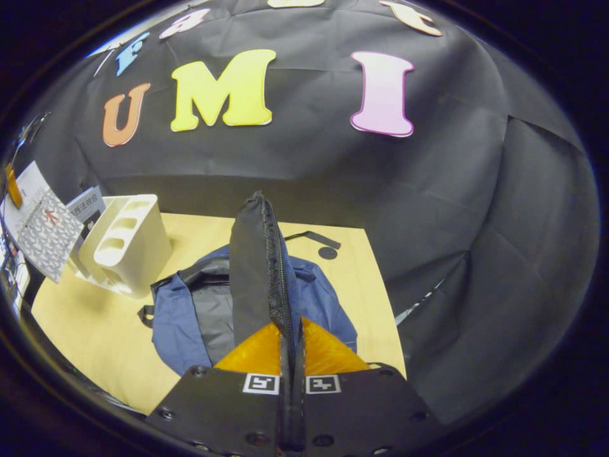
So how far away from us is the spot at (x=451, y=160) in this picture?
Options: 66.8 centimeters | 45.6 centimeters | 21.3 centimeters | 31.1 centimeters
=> 45.6 centimeters
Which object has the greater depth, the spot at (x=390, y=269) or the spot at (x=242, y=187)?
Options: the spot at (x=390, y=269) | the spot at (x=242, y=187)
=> the spot at (x=390, y=269)
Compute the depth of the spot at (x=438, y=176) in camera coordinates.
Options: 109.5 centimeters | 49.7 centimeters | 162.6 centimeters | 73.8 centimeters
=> 49.7 centimeters
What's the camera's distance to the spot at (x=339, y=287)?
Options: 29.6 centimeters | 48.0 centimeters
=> 48.0 centimeters
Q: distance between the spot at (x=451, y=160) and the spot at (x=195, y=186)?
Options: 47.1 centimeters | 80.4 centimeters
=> 80.4 centimeters
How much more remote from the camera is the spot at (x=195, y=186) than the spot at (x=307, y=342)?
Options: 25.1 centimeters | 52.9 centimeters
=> 52.9 centimeters
